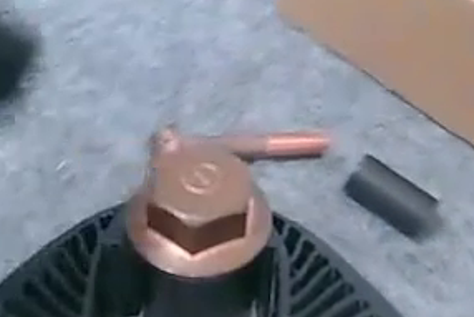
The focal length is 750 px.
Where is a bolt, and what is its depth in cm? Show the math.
Pixel: (199, 183)
Edges: (192, 253), (207, 145)
Apparent span = sqrt((207 - 192)**2 + (253 - 145)**2) = 109 px
Physical span ~ 1.8 cm
Distance from the camera = focal length * physical span / apparent span = 750 * 1.8 / 109 = 12.4 cm
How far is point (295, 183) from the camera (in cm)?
30.0
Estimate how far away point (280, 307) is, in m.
0.10
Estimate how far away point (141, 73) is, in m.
0.32
